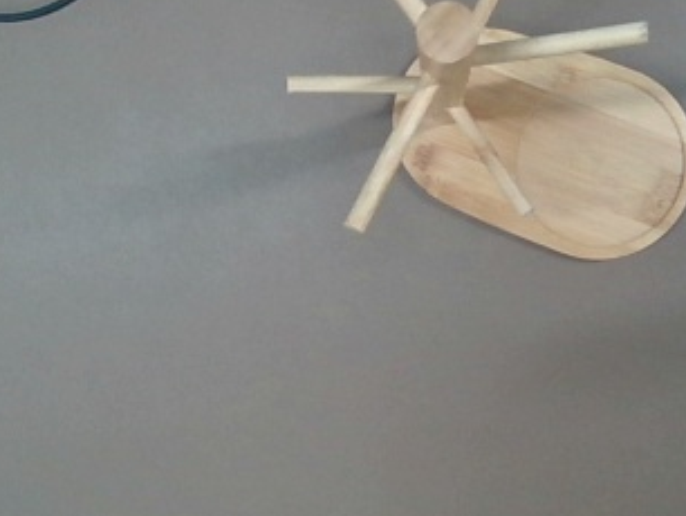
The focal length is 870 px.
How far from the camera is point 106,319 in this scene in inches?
25.82

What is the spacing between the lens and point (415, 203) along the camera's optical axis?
625 millimetres

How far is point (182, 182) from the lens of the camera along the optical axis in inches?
25.29

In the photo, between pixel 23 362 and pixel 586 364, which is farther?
pixel 23 362

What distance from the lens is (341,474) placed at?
0.645 metres

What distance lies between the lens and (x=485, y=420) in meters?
0.631

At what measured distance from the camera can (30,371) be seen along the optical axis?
2.181ft

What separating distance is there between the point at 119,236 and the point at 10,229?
81 mm

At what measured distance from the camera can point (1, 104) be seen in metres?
0.653

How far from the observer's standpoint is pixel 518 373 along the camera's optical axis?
2.051ft

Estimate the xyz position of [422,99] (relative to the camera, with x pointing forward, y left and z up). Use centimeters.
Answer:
(38.1, -3.5, 7.0)

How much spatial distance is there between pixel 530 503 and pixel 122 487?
303 millimetres

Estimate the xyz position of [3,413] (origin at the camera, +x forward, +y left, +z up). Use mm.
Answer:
(669, 250, -116)

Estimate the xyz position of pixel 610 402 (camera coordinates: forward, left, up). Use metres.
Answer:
(0.619, -0.196, -0.105)

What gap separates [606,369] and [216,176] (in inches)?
12.42

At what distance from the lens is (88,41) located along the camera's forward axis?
0.643 metres

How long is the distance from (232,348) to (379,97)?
0.212m

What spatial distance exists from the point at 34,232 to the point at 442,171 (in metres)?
0.301

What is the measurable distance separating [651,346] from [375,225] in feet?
0.716
